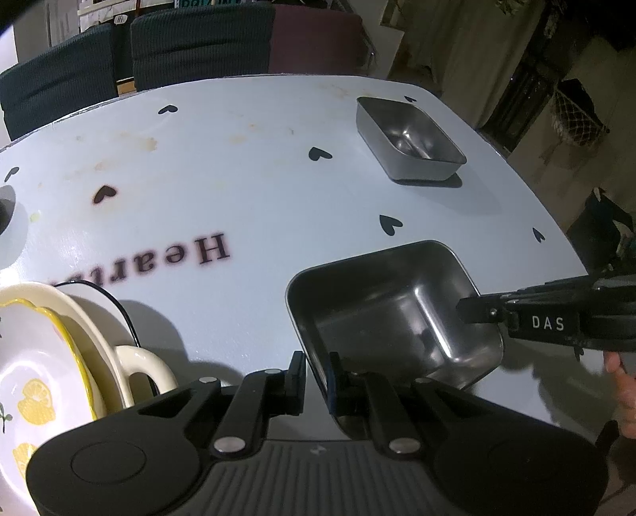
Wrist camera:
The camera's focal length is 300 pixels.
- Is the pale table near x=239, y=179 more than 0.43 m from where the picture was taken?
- no
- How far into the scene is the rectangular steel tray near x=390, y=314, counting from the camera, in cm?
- about 21 cm
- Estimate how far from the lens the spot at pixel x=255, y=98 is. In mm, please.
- about 343 mm
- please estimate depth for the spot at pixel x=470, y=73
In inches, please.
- about 67 in
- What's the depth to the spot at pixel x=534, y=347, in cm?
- about 23 cm
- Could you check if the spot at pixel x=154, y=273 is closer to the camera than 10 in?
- yes
